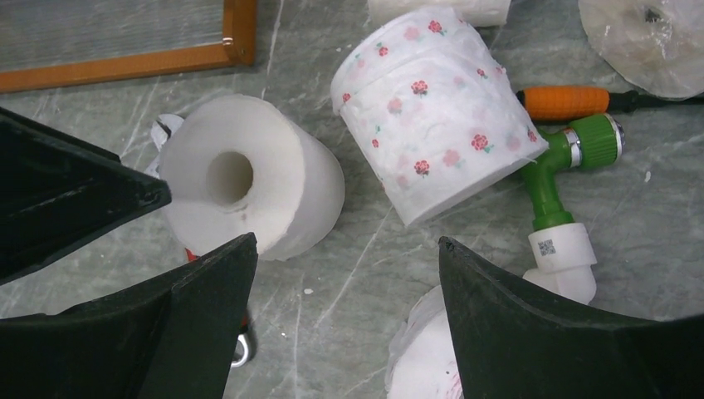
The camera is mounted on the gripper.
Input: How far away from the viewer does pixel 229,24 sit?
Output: I'd estimate 32.6 cm.
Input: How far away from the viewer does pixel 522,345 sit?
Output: I'd estimate 7.1 cm.
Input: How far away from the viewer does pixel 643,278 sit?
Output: I'd estimate 27.1 cm.
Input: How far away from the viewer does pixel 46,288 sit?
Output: I'd estimate 39.3 cm.
